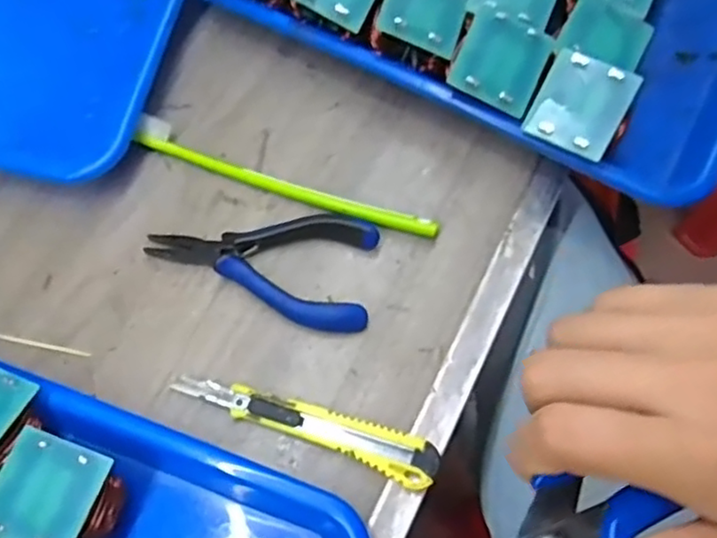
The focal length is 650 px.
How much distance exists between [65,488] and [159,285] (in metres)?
0.125

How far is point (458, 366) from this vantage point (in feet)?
1.122

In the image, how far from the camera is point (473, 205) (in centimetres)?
38.3

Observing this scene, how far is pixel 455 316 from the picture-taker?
354 millimetres

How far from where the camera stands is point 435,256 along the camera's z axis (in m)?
0.371

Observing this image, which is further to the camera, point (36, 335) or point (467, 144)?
point (467, 144)

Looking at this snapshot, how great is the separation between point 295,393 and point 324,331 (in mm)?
37

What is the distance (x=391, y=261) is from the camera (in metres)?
0.371

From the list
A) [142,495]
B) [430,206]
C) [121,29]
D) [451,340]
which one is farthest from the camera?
[121,29]

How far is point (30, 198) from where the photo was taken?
0.391 meters

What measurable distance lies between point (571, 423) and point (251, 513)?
0.200 m

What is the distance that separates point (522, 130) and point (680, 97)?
0.124 m

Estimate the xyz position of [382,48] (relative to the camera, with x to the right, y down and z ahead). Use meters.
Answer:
(0.014, -0.128, 0.399)

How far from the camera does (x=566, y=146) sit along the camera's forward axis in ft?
1.149

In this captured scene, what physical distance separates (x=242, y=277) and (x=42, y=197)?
5.34 inches

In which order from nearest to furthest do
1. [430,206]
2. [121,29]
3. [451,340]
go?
[451,340], [430,206], [121,29]

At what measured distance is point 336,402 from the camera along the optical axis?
1.103ft

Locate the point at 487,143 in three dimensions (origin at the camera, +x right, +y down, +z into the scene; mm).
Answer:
(77, -73, 397)

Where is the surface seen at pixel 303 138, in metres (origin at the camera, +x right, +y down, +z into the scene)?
(-0.033, -0.077, 0.403)

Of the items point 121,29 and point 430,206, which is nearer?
point 430,206

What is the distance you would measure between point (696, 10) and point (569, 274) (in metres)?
0.191

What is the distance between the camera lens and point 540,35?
36.2 centimetres

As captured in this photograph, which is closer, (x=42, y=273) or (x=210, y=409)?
(x=210, y=409)
